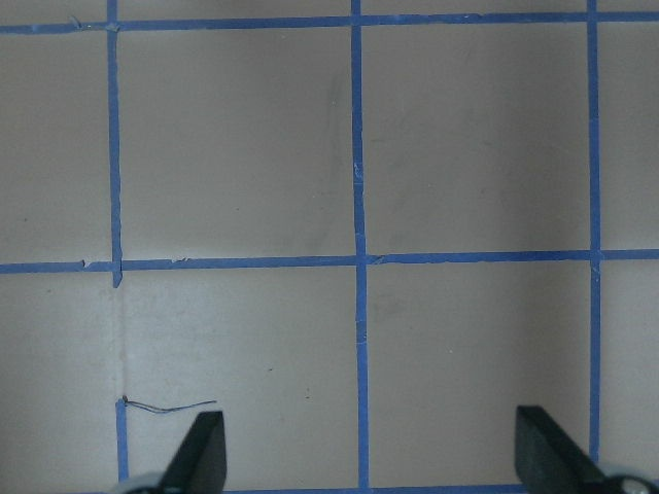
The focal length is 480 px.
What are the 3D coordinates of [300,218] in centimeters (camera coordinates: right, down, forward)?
(-3.2, -2.9, 48.5)

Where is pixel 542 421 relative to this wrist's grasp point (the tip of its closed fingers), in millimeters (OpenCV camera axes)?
(46, -9, -28)

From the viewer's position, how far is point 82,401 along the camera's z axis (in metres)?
0.49

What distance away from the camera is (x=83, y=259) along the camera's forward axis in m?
0.48

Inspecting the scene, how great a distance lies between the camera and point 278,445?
49.2 cm

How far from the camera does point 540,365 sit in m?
0.49

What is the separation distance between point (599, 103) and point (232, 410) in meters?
0.49

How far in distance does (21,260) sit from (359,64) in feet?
1.30

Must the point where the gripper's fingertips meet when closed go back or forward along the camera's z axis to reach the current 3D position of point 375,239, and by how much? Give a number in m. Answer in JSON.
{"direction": "forward", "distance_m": 0.326}

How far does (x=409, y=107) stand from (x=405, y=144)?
0.122 feet

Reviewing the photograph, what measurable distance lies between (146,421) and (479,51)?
1.656 ft

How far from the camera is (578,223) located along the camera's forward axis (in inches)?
19.17

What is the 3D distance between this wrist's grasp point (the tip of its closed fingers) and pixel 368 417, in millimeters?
353

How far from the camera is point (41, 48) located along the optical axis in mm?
477

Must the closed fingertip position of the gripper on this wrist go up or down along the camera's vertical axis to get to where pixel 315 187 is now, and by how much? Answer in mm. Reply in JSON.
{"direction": "up", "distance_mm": 118}

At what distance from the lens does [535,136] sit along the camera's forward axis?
48.4 cm

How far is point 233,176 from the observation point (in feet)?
1.58

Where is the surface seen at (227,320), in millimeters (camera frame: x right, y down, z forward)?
(-107, 75, 488)

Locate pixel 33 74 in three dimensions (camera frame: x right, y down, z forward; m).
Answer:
(-0.299, -0.173, 0.478)

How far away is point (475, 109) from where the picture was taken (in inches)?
18.99

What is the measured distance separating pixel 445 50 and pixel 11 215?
46.8 cm

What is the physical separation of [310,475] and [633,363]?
353mm
